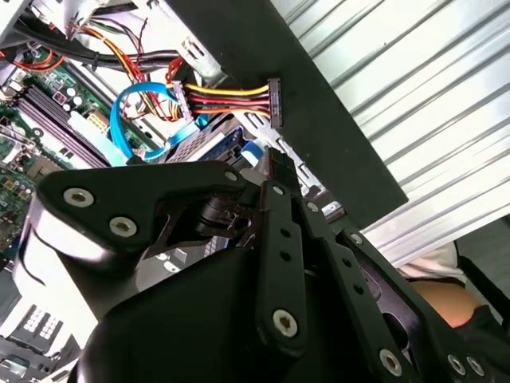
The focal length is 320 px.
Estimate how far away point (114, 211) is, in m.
0.074
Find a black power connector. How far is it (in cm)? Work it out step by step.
Position in the image: (272, 99)
Edge pixels: (274, 78), (276, 130)
Size in the image = sqrt((276 - 274)^2 + (130 - 78)^2) = 52 px
Real size: about 2.4 cm
Distance from the camera = focal length * real size / size in the image = 320 * 2.4 / 52 = 14.8 cm
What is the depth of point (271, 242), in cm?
8.6
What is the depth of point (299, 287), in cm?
7.6
